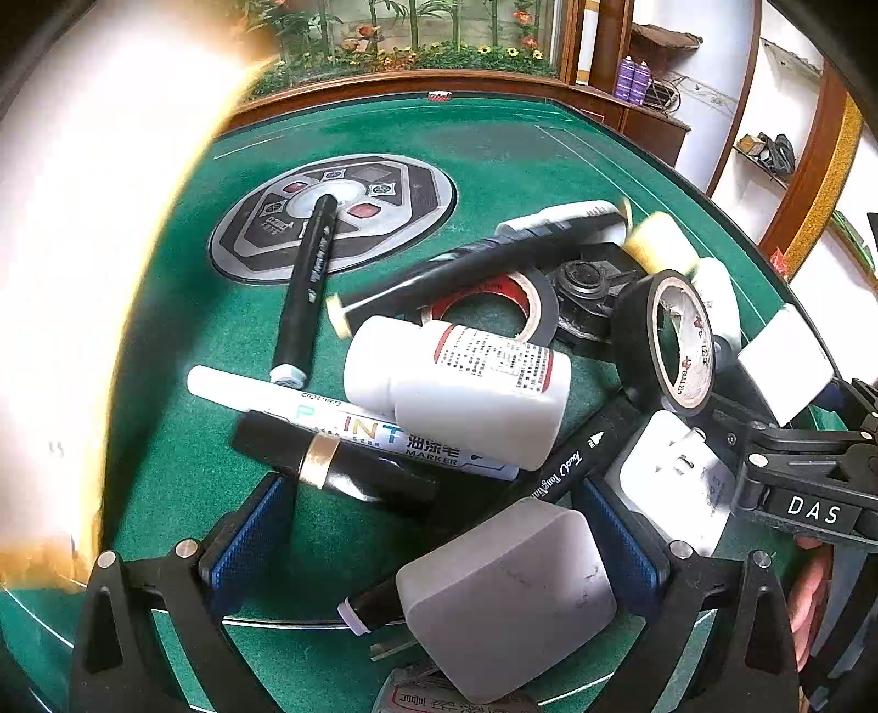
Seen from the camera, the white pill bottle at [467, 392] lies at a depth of 8.4cm.
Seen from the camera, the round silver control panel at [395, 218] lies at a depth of 20.0cm.
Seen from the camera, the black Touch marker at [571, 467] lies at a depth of 10.1cm.
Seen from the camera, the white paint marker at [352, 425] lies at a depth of 10.6cm.
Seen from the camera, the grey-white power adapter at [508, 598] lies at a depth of 6.6cm.
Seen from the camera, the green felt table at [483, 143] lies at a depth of 28.9cm.
